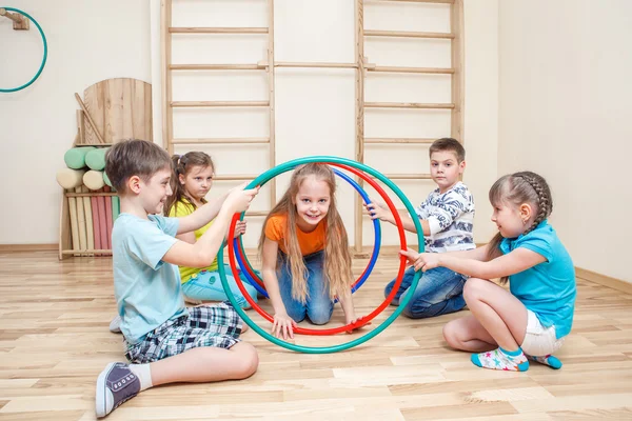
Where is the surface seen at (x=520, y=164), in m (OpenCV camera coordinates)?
(1.44, -0.32, 3.54)

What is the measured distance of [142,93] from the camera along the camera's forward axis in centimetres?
400

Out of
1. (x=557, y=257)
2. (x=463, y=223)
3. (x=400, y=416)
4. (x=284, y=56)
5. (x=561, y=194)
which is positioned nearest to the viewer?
(x=400, y=416)

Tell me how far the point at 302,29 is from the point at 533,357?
9.38 ft

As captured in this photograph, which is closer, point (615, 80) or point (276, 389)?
point (276, 389)

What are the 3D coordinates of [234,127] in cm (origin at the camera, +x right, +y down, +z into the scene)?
(-61, -62, 378)

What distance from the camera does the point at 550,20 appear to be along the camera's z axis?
3.18 m

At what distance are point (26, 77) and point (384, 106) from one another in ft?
9.09

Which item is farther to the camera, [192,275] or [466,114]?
[466,114]

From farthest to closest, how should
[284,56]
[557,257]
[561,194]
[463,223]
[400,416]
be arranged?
1. [284,56]
2. [561,194]
3. [463,223]
4. [557,257]
5. [400,416]

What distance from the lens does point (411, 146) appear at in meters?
3.87

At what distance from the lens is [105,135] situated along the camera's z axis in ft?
13.2

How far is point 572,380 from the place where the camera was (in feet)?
5.06

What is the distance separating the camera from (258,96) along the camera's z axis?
3764 millimetres

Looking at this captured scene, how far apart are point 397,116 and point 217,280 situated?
2.09 meters

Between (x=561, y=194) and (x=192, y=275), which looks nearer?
(x=192, y=275)

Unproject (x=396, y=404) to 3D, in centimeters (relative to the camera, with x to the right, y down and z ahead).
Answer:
(22, 54, 140)

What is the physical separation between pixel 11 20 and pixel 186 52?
1436 mm

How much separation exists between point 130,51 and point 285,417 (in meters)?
3.50

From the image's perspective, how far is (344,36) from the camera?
3.75 meters

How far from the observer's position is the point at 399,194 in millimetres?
1813

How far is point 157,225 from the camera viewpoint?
1.65 metres

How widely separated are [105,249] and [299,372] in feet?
8.79
